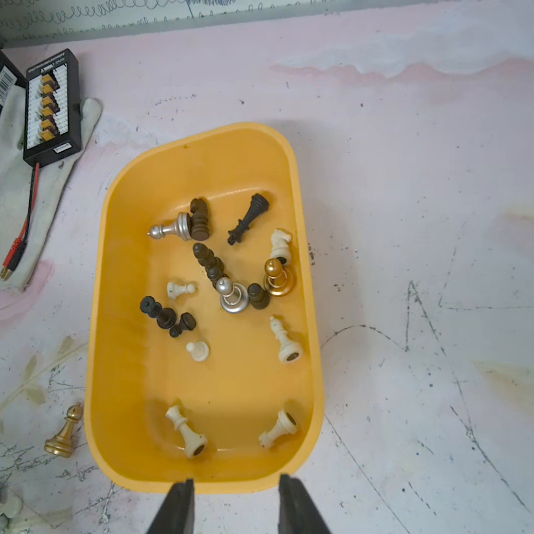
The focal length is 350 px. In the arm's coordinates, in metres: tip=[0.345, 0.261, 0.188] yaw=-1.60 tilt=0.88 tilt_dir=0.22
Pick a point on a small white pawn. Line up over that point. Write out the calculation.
Small white pawn: pixel (196, 440)
Where the gripper would land: (301, 469)
Error right in the image ≈ -0.076 m
Error up in the image ≈ 0.018 m
Image right, in the arm's axes = (cos(yaw), sin(yaw)) = (cos(-1.60), sin(-1.60)) = (-0.029, -1.000)
Image up, in the arm's axes = (-sin(yaw), cos(yaw)) = (1.000, -0.029)
Move = error right × image right + error up × image up = -0.076 × (-0.029, -1.000) + 0.018 × (1.000, -0.029) = (0.020, 0.075) m
Target = tip + move = (0.345, 0.261) + (0.020, 0.075) = (0.365, 0.336) m
Distance to move = √(0.020² + 0.075²) = 0.078 m
Lined up already (within 0.02 m)? 0.078 ≥ 0.02, so no
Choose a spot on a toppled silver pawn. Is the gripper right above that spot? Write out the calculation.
Toppled silver pawn: pixel (179, 228)
Where the gripper would land: (301, 469)
Error right in the image ≈ -0.092 m
Error up in the image ≈ 0.184 m
Image right, in the arm's axes = (cos(yaw), sin(yaw)) = (cos(-1.60), sin(-1.60)) = (-0.029, -1.000)
Image up, in the arm's axes = (-sin(yaw), cos(yaw)) = (1.000, -0.029)
Move = error right × image right + error up × image up = -0.092 × (-0.029, -1.000) + 0.184 × (1.000, -0.029) = (0.187, 0.087) m
Target = tip + move = (0.345, 0.261) + (0.187, 0.087) = (0.532, 0.348) m
Distance to move = √(0.187² + 0.087²) = 0.206 m
Lined up (within 0.02 m)? 0.206 ≥ 0.02, so no
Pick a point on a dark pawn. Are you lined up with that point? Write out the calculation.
Dark pawn: pixel (257, 294)
Where the gripper would land: (301, 469)
Error right in the image ≈ -0.022 m
Error up in the image ≈ 0.117 m
Image right, in the arm's axes = (cos(yaw), sin(yaw)) = (cos(-1.60), sin(-1.60)) = (-0.029, -1.000)
Image up, in the arm's axes = (-sin(yaw), cos(yaw)) = (1.000, -0.029)
Move = error right × image right + error up × image up = -0.022 × (-0.029, -1.000) + 0.117 × (1.000, -0.029) = (0.118, 0.019) m
Target = tip + move = (0.345, 0.261) + (0.118, 0.019) = (0.463, 0.280) m
Distance to move = √(0.118² + 0.019²) = 0.120 m
Lined up (within 0.02 m)? 0.120 ≥ 0.02, so no
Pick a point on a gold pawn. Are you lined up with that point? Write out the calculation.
Gold pawn: pixel (58, 444)
Where the gripper would land: (301, 469)
Error right in the image ≈ -0.199 m
Error up in the image ≈ 0.014 m
Image right, in the arm's axes = (cos(yaw), sin(yaw)) = (cos(-1.60), sin(-1.60)) = (-0.029, -1.000)
Image up, in the arm's axes = (-sin(yaw), cos(yaw)) = (1.000, -0.029)
Move = error right × image right + error up × image up = -0.199 × (-0.029, -1.000) + 0.014 × (1.000, -0.029) = (0.020, 0.199) m
Target = tip + move = (0.345, 0.261) + (0.020, 0.199) = (0.365, 0.460) m
Distance to move = √(0.020² + 0.199²) = 0.200 m
Lined up (within 0.02 m)? 0.200 ≥ 0.02, so no
